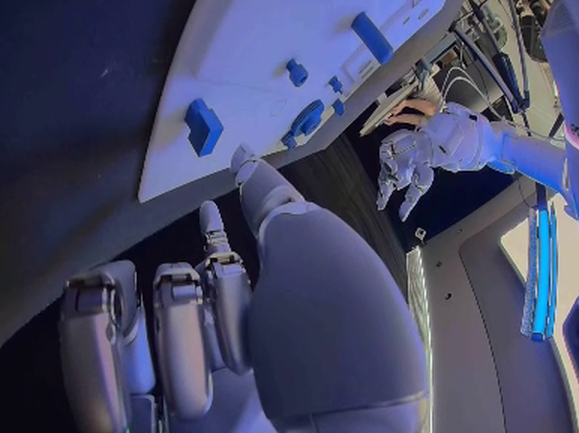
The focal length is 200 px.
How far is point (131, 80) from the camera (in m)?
0.079
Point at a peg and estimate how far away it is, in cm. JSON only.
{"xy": [204, 126], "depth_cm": 11.4}
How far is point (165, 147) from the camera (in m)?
0.135
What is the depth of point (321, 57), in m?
0.146
